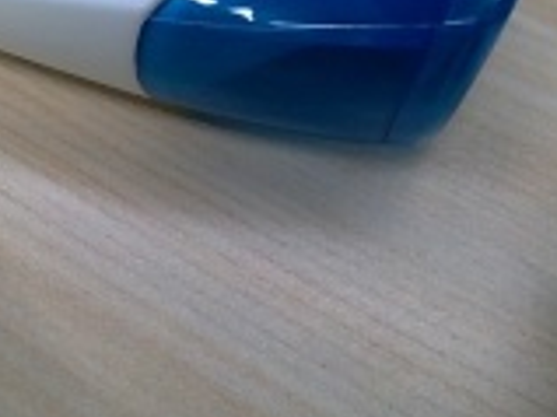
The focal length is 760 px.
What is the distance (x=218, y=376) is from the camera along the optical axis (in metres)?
0.10

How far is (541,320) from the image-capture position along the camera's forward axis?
0.10m

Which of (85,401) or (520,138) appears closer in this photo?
(85,401)

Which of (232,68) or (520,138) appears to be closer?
(232,68)

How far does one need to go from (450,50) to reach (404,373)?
0.04 meters

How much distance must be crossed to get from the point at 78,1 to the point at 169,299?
40 millimetres

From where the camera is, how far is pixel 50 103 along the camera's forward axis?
10.8 centimetres

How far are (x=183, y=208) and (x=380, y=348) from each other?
1.24 inches

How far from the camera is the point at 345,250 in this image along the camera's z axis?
10.5cm

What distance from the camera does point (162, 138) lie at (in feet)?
0.36

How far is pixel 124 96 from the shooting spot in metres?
0.11

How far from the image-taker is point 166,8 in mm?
89

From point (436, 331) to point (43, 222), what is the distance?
0.05 m

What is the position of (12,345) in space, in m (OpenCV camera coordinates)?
(-0.034, 0.017, 0.094)

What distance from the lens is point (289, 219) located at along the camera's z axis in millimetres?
106

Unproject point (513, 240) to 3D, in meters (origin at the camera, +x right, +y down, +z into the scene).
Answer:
(0.031, 0.004, 0.109)

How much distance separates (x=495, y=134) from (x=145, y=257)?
0.05m

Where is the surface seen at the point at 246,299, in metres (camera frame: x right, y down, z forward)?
(-0.004, 0.012, 0.101)

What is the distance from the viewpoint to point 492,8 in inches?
3.50
